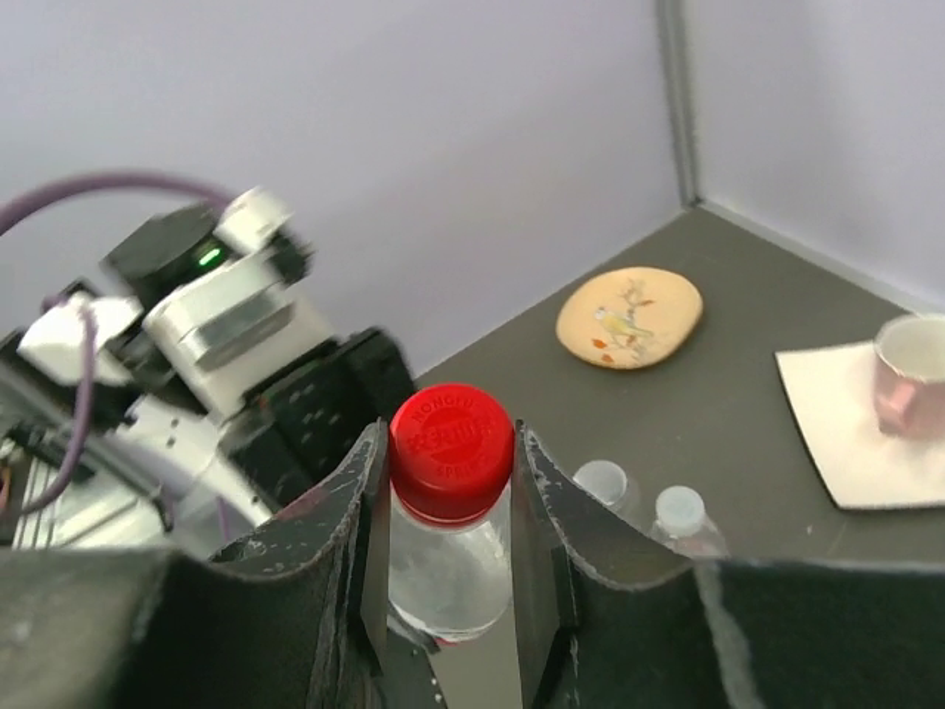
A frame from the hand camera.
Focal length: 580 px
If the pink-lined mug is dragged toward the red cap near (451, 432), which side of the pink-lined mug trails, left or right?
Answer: right
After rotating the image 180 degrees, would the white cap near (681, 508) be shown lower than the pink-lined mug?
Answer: no
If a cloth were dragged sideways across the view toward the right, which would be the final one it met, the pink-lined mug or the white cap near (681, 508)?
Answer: the pink-lined mug
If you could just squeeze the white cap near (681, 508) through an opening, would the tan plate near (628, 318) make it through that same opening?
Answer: no
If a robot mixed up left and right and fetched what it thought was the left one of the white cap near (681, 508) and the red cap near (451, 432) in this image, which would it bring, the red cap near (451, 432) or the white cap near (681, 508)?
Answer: the white cap
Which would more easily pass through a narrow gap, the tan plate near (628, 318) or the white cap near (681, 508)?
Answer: the white cap
